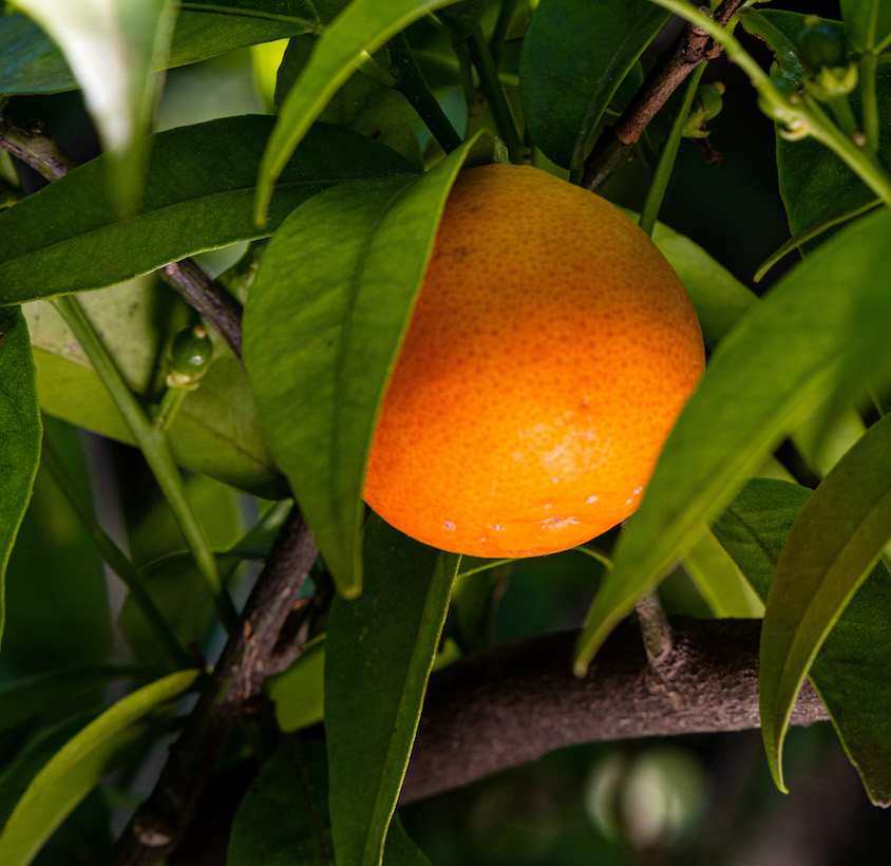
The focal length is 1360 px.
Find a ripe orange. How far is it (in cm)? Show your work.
Position in the image: (532, 371)
Opposite edges: (472, 554), (589, 193)
Span in pixels = √((589 − 472)² + (554 − 193)²) = 379 px
True span ≈ 6.2 cm
Distance = focal length × true span ÷ span in pixels = 1360 × 6.2 ÷ 379 = 22.2 cm
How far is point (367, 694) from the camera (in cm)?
26.6
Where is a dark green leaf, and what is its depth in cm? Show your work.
Position in the image: (339, 339)
Opposite edges: (339, 589), (367, 184)
Span in pixels = √((367 − 339)² + (589 − 184)²) = 406 px
True span ≈ 5.9 cm
Distance = focal length × true span ÷ span in pixels = 1360 × 5.9 ÷ 406 = 19.8 cm
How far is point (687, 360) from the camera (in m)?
0.232
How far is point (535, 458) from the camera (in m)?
0.218
